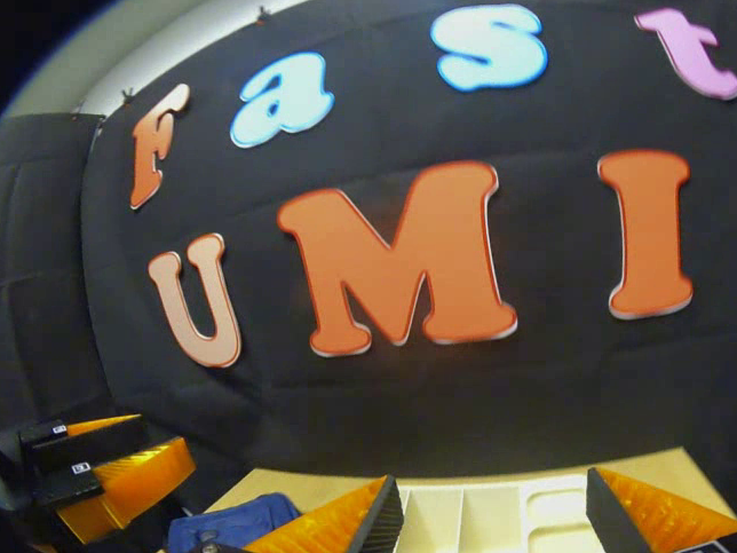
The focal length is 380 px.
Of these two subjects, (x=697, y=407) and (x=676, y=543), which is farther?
(x=697, y=407)

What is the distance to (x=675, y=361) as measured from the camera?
1.492 feet

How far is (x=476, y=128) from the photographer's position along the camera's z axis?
0.533 m

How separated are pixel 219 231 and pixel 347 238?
28.1cm

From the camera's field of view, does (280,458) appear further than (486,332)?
Yes

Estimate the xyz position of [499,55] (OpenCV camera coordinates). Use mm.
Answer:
(189, -459, 519)

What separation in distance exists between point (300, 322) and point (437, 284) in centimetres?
26.3

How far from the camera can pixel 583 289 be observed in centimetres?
49.9

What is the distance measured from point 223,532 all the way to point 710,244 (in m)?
1.037

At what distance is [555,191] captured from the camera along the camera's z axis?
19.72 inches

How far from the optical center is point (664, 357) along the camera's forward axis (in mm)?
462

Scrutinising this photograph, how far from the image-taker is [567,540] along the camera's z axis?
27.5 centimetres

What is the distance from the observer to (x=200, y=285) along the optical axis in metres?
0.726

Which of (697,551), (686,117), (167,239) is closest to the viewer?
(697,551)

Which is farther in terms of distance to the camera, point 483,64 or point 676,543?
point 483,64

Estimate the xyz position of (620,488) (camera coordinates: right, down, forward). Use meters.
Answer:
(0.087, 0.087, 0.088)

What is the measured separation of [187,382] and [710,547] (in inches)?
37.02

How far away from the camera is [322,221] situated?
612mm

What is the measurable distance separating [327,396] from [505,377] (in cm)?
33.7

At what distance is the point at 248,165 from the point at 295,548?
692 millimetres

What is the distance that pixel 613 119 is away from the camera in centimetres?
46.5

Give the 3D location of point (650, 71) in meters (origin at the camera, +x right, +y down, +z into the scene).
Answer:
(0.468, -0.476, 0.437)

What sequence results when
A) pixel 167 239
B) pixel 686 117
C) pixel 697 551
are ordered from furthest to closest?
1. pixel 167 239
2. pixel 686 117
3. pixel 697 551
